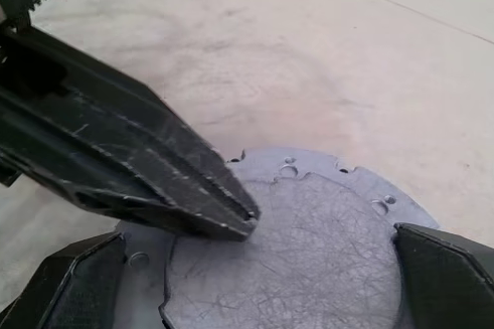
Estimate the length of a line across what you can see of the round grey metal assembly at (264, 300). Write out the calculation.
True span ≈ 6.4 cm
Endpoints: (118, 300), (403, 300)
Span in the image = 403 − 118 = 285 px
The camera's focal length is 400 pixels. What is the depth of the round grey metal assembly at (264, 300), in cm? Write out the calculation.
Distance = focal length × true span / span in the image = 400 × 6.4 / 285 = 9.0 cm
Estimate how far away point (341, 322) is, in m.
0.088
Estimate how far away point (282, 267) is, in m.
0.097
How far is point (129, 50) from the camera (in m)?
0.220
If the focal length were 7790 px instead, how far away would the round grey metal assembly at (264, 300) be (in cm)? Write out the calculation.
Distance = focal length × true span / span in the image = 7790 × 6.4 / 285 = 174.9 cm
